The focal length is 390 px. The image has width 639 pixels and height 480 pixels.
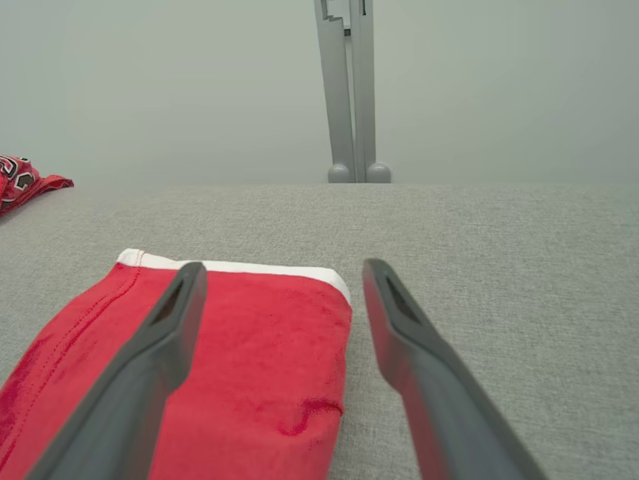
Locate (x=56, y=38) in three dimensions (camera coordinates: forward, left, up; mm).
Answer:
(656, 478, 370)

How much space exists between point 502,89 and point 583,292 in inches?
16.33

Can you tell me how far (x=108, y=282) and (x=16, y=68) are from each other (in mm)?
788

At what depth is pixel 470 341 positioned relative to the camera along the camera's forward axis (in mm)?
228

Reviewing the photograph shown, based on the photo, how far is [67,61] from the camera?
68.1 centimetres

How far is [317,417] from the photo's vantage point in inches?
6.66

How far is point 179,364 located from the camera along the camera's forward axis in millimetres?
83

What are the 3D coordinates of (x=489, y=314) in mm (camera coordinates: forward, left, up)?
(242, -98, -43)

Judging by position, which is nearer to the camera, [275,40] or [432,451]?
[432,451]

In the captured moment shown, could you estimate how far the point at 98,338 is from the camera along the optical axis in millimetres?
184

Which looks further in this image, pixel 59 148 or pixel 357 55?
pixel 59 148

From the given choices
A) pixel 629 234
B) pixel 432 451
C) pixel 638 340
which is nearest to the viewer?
pixel 432 451

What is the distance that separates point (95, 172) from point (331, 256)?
2.518 ft

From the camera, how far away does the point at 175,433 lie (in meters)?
0.152

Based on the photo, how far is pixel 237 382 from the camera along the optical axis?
170mm

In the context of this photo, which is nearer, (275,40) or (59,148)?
(275,40)

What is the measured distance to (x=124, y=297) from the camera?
20.7 centimetres

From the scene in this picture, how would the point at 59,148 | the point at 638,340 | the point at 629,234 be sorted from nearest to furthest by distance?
1. the point at 638,340
2. the point at 629,234
3. the point at 59,148

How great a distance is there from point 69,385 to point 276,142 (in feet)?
1.921

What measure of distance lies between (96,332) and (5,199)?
1.221 ft

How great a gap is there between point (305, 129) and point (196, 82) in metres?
0.206

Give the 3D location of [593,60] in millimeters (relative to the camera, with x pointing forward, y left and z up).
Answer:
(531, -346, 227)

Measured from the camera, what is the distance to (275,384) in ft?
0.560
